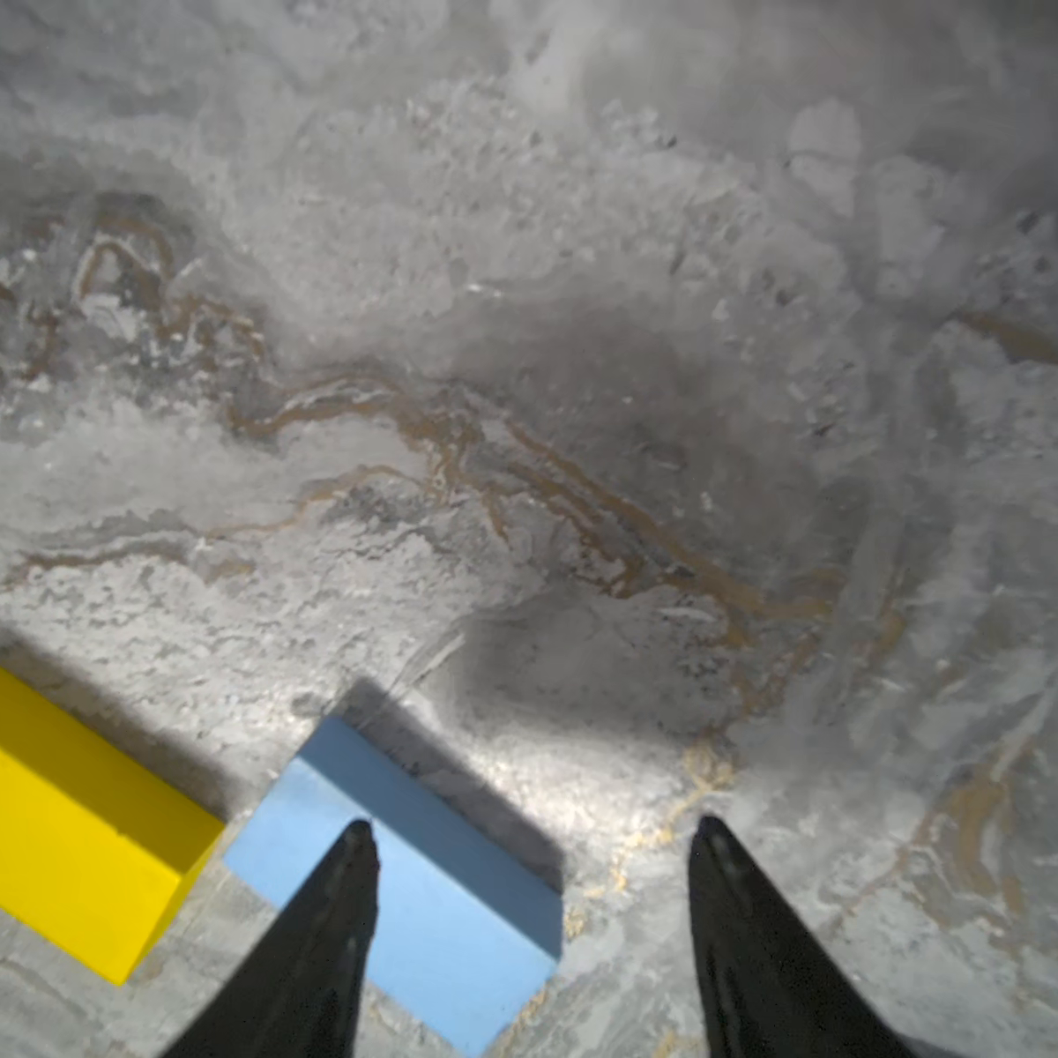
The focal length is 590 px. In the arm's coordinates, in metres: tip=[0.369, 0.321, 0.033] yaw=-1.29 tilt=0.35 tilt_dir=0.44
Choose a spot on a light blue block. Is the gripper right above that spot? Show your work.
Light blue block: pixel (442, 924)
Where the gripper would land: (552, 775)
Offset right in the picture ≈ -0.018 m
Offset up in the picture ≈ -0.021 m
Picture right, in the arm's axes = (cos(yaw), sin(yaw)) = (cos(-1.29), sin(-1.29)) = (0.277, -0.961)
Picture up, in the arm's axes = (-sin(yaw), cos(yaw)) = (0.961, 0.277)
Move = offset right * picture right + offset up * picture up = -0.018 * (0.277, -0.961) + (-0.021) * (0.961, 0.277) = (-0.025, 0.011) m
Goal = tip + move = (0.369, 0.321) + (-0.025, 0.011) = (0.344, 0.332) m
Distance to move = sqrt((-0.025)^2 + 0.011^2) = 0.027 m
Lined up (within 0.02 m)? 0.027 >= 0.02, so no
